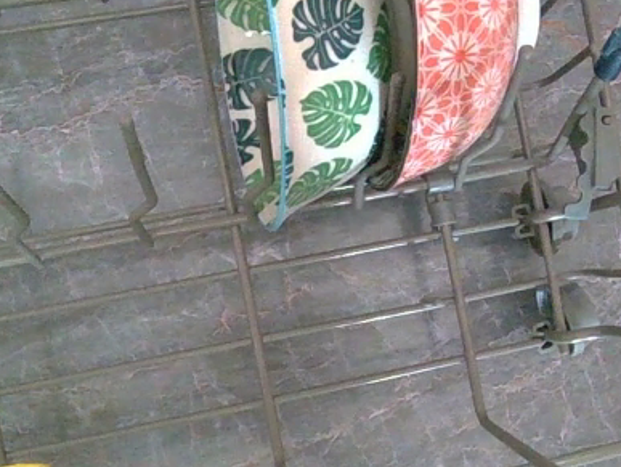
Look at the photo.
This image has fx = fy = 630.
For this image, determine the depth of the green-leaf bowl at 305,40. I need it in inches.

Looking through the camera, the green-leaf bowl at 305,40 is about 7.0 in away.

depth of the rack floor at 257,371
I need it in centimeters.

The estimated depth of the rack floor at 257,371 from the camera is 27.2 cm.

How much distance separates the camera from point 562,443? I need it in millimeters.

The estimated depth of point 562,443 from the camera is 295 mm.

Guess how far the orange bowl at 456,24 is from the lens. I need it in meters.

The orange bowl at 456,24 has a depth from the camera of 0.171 m.

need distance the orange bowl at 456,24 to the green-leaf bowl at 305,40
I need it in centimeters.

The straight-line distance between the orange bowl at 456,24 and the green-leaf bowl at 305,40 is 4.2 cm.

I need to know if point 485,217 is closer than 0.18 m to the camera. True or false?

False.

